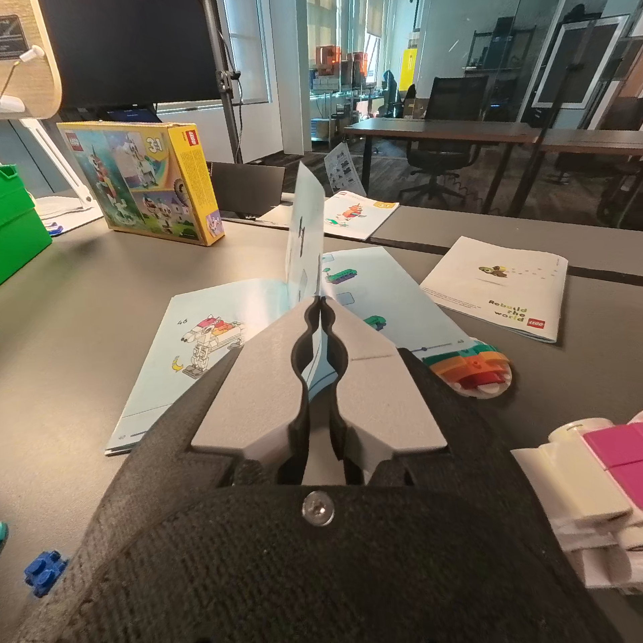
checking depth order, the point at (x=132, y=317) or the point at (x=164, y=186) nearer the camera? the point at (x=132, y=317)
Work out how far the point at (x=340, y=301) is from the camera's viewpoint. 10.6 in
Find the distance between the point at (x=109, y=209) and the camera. 16.3 in
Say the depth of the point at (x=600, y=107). 121.7 in
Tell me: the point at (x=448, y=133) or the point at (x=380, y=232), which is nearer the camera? the point at (x=380, y=232)
